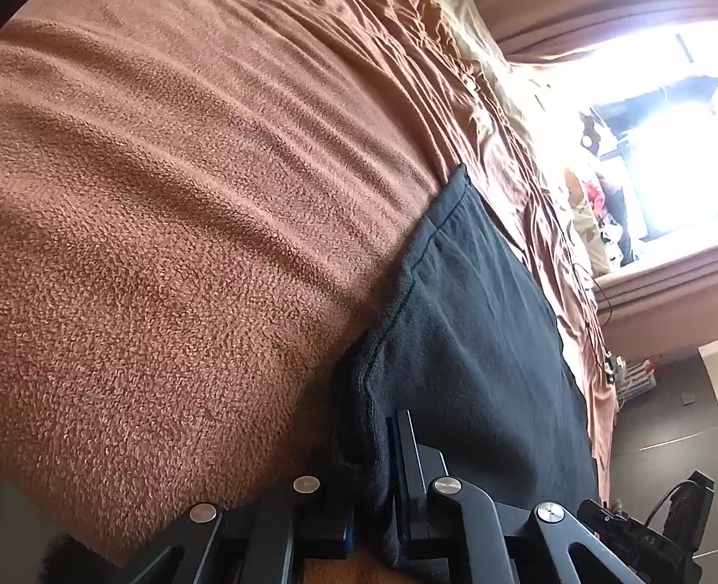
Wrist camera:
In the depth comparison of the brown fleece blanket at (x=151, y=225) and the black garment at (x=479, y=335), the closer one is the brown fleece blanket.
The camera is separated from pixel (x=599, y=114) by 129.8 cm.
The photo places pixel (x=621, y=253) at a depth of 159.9 cm.
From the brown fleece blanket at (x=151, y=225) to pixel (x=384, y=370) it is 9.3 cm.
